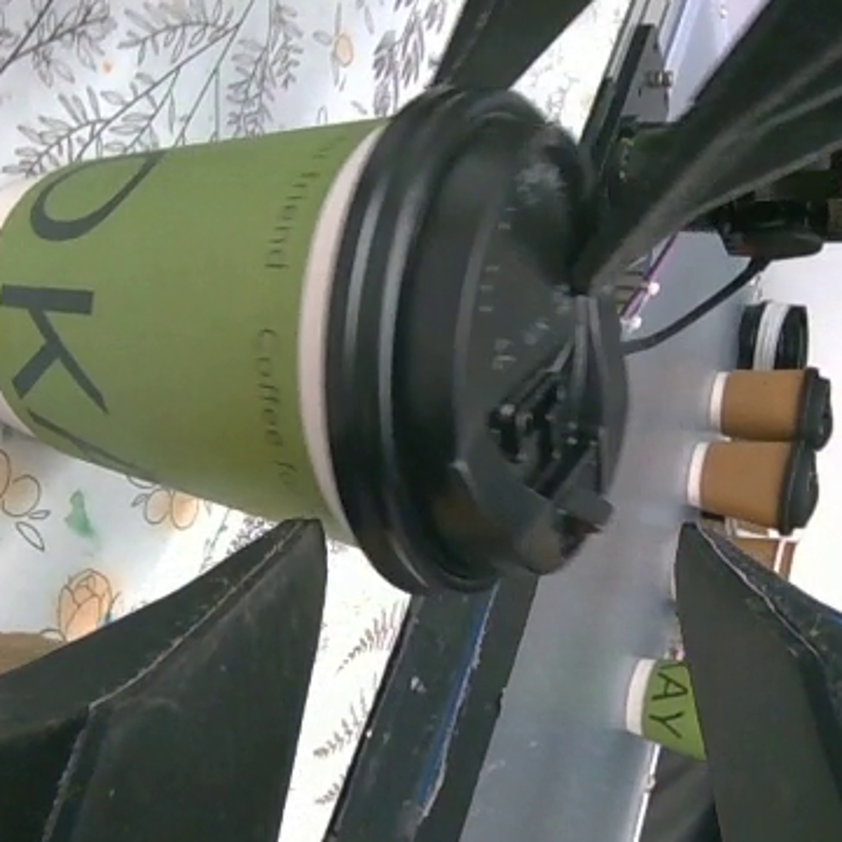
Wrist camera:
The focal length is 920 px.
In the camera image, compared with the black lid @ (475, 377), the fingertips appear lower.
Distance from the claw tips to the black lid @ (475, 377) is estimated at 2.9 cm.
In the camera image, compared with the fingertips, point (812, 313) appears higher.
